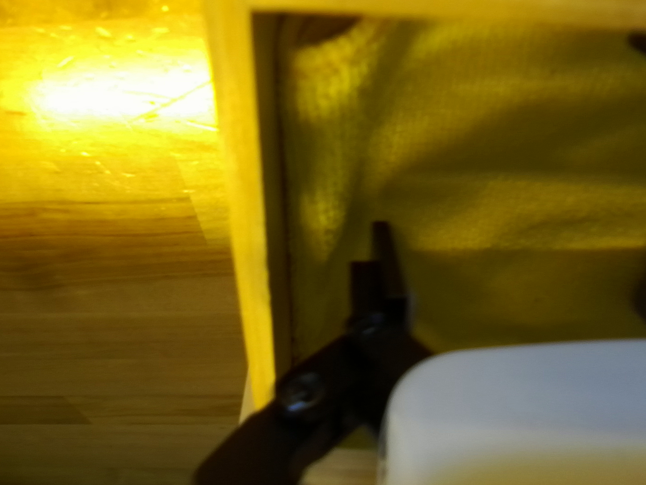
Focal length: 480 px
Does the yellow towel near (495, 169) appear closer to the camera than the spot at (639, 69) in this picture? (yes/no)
no

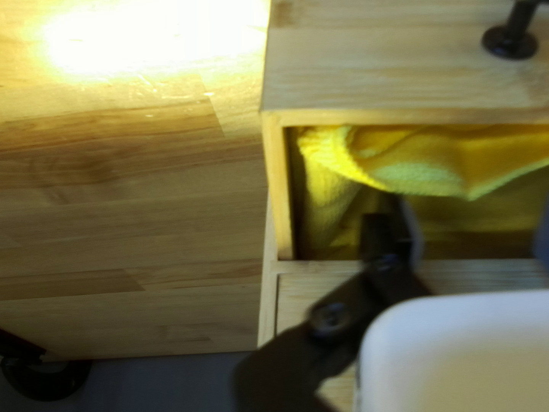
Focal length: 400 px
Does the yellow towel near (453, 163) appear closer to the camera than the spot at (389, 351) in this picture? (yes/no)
no

